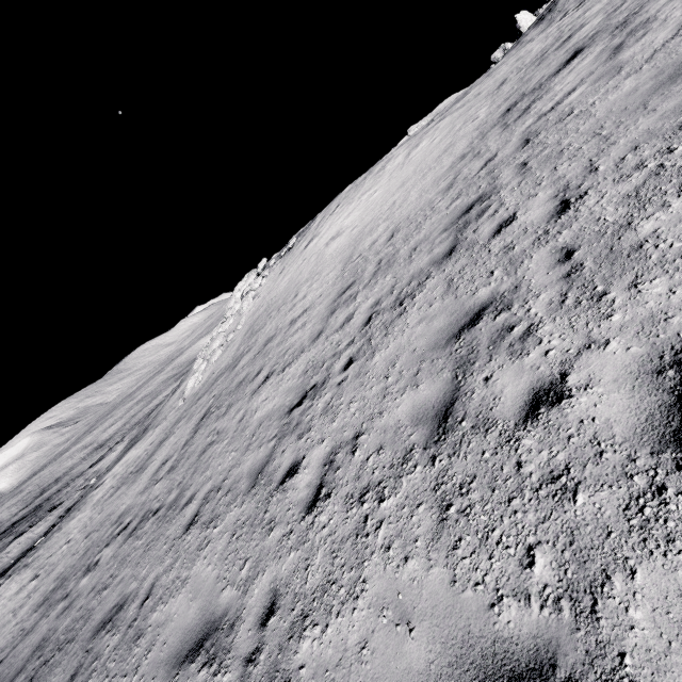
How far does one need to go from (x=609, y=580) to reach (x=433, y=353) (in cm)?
332

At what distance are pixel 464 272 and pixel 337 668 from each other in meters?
5.70

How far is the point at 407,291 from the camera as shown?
7383 mm

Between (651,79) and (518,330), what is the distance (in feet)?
20.0

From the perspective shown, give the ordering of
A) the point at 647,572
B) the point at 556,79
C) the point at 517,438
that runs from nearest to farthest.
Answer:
the point at 647,572
the point at 517,438
the point at 556,79

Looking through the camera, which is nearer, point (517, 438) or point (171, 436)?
point (517, 438)

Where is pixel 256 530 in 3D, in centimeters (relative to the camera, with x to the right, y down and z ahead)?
(-135, 301, 542)

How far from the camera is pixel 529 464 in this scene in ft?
10.0

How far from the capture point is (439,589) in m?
2.87

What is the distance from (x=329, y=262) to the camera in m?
13.6

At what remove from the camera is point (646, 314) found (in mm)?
3213

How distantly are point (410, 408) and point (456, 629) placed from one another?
97.1 inches

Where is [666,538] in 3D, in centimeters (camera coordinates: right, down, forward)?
(203, 124, 213)

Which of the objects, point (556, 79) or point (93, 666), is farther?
point (556, 79)

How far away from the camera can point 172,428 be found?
51.8 ft

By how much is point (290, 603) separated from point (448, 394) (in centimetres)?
308

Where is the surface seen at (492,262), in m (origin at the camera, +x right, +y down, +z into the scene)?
(2.56, -1.32, 5.75)

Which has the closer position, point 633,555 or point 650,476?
point 633,555

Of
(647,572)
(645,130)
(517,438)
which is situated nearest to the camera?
(647,572)

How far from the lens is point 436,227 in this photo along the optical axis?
8.73 meters

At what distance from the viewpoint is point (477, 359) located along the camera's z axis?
14.5ft

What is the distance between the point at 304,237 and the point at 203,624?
18.2m

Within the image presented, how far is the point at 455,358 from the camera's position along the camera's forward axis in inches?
187
